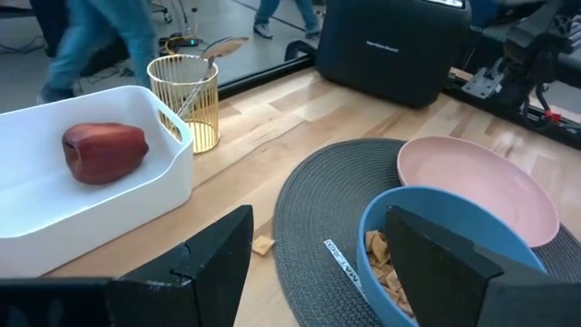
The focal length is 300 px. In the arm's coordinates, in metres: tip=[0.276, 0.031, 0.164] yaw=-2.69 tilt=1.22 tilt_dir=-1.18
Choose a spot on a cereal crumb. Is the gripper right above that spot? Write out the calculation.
Cereal crumb: pixel (263, 244)
Going straight down, the gripper lands: below the image
Error right in the image ~ -0.011 m
Error up in the image ~ 0.103 m
Image right, in the arm's axes = (cos(yaw), sin(yaw)) = (cos(-2.69), sin(-2.69)) = (-0.900, -0.436)
Image up, in the arm's axes = (-sin(yaw), cos(yaw)) = (0.436, -0.900)
Move = error right * image right + error up * image up = -0.011 * (-0.900, -0.436) + 0.103 * (0.436, -0.900) = (0.055, -0.088) m
Goal = tip + move = (0.276, 0.031) + (0.055, -0.088) = (0.331, -0.057) m
Distance to move = sqrt(0.055**2 + (-0.088)**2) = 0.104 m
Lined up (within 0.02 m)? 0.104 >= 0.02, so no
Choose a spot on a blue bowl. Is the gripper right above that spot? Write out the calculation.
Blue bowl: pixel (454, 212)
Going straight down, the gripper lands: below the image
Error right in the image ~ 0.169 m
Error up in the image ~ 0.118 m
Image right, in the arm's axes = (cos(yaw), sin(yaw)) = (cos(-2.69), sin(-2.69)) = (-0.900, -0.436)
Image up, in the arm's axes = (-sin(yaw), cos(yaw)) = (0.436, -0.900)
Move = error right * image right + error up * image up = 0.169 * (-0.900, -0.436) + 0.118 * (0.436, -0.900) = (-0.101, -0.180) m
Goal = tip + move = (0.276, 0.031) + (-0.101, -0.180) = (0.175, -0.149) m
Distance to move = sqrt((-0.101)**2 + (-0.180)**2) = 0.206 m
Lined up (within 0.02 m)? 0.206 >= 0.02, so no
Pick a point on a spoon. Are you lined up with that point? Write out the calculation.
Spoon: pixel (213, 54)
Going straight down, the gripper lands: below the image
Error right in the image ~ -0.087 m
Error up in the image ~ 0.232 m
Image right, in the arm's axes = (cos(yaw), sin(yaw)) = (cos(-2.69), sin(-2.69)) = (-0.900, -0.436)
Image up, in the arm's axes = (-sin(yaw), cos(yaw)) = (0.436, -0.900)
Move = error right * image right + error up * image up = -0.087 * (-0.900, -0.436) + 0.232 * (0.436, -0.900) = (0.179, -0.171) m
Goal = tip + move = (0.276, 0.031) + (0.179, -0.171) = (0.455, -0.140) m
Distance to move = sqrt(0.179**2 + (-0.171)**2) = 0.248 m
Lined up (within 0.02 m)? 0.248 >= 0.02, so no
